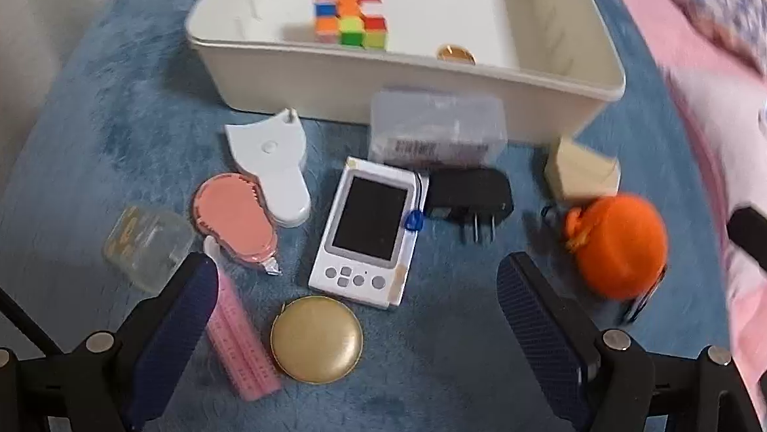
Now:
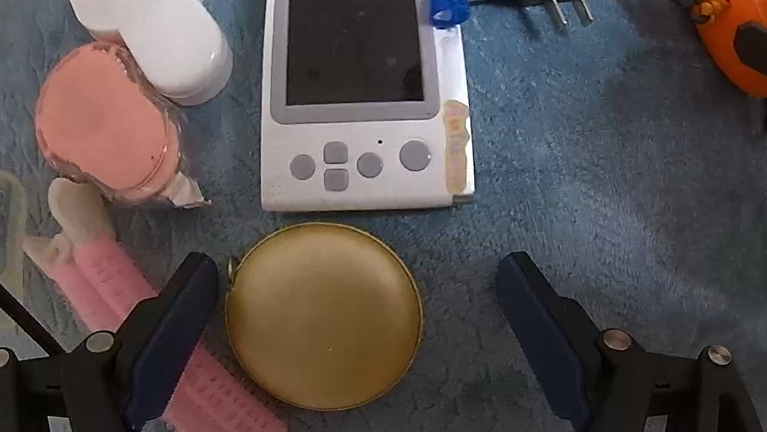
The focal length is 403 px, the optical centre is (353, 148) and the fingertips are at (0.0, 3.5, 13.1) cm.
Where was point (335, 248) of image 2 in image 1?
[332, 311]
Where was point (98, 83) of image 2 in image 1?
[239, 198]
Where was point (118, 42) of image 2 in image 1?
[255, 181]
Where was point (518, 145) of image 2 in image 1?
[432, 292]
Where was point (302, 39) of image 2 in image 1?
[347, 217]
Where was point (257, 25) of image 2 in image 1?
[326, 199]
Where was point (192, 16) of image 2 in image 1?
[300, 190]
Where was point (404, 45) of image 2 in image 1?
[390, 234]
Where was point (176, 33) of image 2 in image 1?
[287, 191]
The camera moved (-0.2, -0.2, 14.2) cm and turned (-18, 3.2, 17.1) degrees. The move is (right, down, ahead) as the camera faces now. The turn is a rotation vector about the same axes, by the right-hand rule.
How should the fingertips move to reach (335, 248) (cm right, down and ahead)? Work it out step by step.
In image 1: (332, 311)
Lens distortion: too large to triangulate
Depth by eye ≈ 10.3 cm
Right of the camera = (x - centre x) * depth / focal length = (335 - 353) * 10.3 / 403 = -0.5 cm
Down from the camera = (y - centre y) * depth / focal length = (248 - 148) * 10.3 / 403 = 2.6 cm
Offset = (right, down, depth) - fingertips = (-0.5, 2.6, 10.3) - (0.0, 3.5, 13.1) = (-0.5, -0.9, -2.8) cm
Between the fingers? maybe
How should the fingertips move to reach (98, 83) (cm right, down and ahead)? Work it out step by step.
In image 1: (239, 198)
Lens distortion: too large to triangulate
Depth by eye ≈ 11.3 cm
Right of the camera ≈ -8.5 cm
Down from the camera ≈ -2.2 cm
Offset = (right, down, depth) - fingertips = (-8.5, -2.2, 11.3) - (0.0, 3.5, 13.1) = (-8.5, -5.7, -1.8) cm
Between the fingers? no
